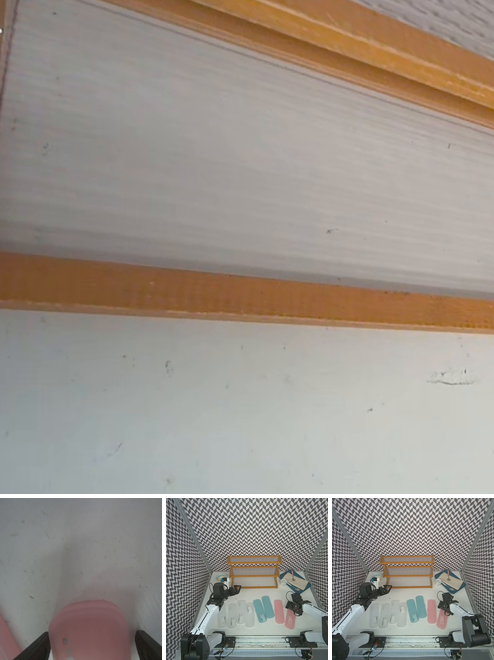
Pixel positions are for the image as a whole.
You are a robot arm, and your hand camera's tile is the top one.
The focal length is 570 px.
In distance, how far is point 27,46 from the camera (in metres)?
0.34

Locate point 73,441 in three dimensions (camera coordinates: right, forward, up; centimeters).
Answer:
(-6.6, 28.3, -7.6)

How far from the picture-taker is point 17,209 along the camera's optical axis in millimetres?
310

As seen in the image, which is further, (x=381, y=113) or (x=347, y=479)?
(x=381, y=113)

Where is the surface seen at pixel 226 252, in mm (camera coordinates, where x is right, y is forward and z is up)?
(-7, 326, -4)

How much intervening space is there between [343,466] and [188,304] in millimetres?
112

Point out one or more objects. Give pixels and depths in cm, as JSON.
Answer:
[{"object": "shelf", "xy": [316, 166], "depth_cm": 36.7}]

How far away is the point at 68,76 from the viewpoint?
1.126 ft

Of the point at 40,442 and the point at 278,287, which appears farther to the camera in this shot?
the point at 278,287

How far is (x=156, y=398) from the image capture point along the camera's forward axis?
298 mm

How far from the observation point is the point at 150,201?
32.8 centimetres

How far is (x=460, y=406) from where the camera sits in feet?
1.12

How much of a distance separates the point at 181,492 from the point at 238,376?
5.4cm

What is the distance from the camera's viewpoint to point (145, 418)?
0.962 ft

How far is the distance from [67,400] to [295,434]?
101 millimetres

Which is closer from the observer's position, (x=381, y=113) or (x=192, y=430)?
(x=192, y=430)

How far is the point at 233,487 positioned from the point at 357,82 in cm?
25.2

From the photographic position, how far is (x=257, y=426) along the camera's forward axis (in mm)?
304
